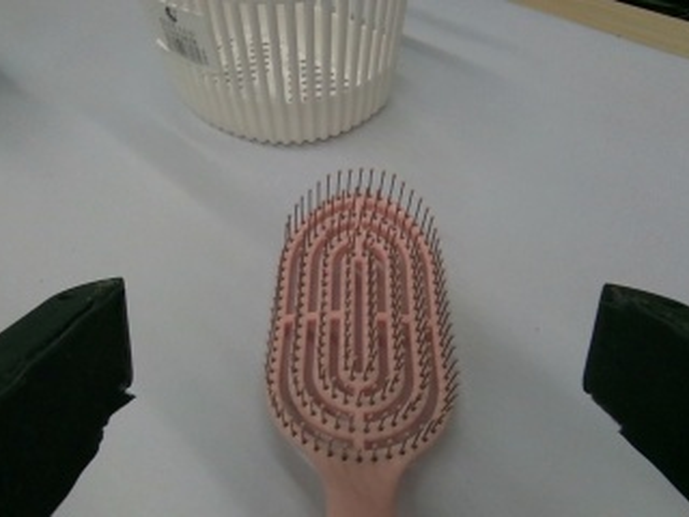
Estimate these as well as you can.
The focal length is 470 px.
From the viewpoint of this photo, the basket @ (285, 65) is 21.9 centimeters away.
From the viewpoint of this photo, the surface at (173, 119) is 27.8 centimeters away.
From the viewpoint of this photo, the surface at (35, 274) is 21.3 centimeters away.
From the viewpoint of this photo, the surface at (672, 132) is 27.4 centimeters away.
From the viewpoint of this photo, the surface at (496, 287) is 21.1 centimeters away.
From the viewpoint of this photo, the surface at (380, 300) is 20.0 centimeters away.
